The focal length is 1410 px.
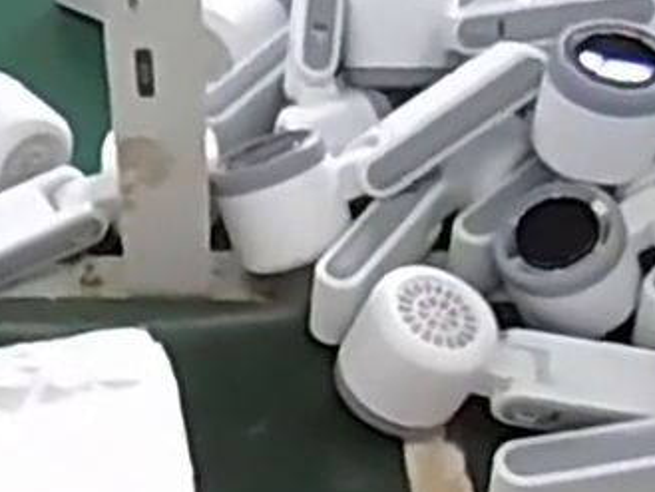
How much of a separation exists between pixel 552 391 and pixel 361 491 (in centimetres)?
9.3

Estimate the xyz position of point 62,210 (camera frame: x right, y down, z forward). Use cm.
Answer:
(-13.0, -1.8, 68.7)

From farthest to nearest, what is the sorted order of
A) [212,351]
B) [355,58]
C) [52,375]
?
[355,58] → [212,351] → [52,375]

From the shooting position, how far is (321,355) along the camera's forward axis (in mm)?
659

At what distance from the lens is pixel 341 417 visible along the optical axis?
2.115 feet

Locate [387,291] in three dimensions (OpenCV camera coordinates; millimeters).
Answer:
(25, 20, 604)

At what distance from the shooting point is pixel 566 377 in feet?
2.057

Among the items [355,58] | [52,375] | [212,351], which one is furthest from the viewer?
[355,58]

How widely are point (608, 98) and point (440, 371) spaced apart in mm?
147

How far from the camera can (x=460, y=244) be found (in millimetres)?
675

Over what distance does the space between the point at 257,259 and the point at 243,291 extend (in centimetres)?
2.4

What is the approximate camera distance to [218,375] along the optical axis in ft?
2.106

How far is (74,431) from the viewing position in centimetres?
56.1

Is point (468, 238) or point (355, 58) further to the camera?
point (355, 58)

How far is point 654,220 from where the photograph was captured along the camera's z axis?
2.134ft

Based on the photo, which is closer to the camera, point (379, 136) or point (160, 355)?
point (160, 355)

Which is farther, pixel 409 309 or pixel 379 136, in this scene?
pixel 379 136

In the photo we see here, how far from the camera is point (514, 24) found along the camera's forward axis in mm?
707

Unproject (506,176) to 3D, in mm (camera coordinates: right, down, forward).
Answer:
(86, -33, 695)

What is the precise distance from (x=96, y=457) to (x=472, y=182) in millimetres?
242

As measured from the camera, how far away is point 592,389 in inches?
24.61

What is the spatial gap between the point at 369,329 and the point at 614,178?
0.480ft

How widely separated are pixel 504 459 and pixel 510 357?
6.0cm
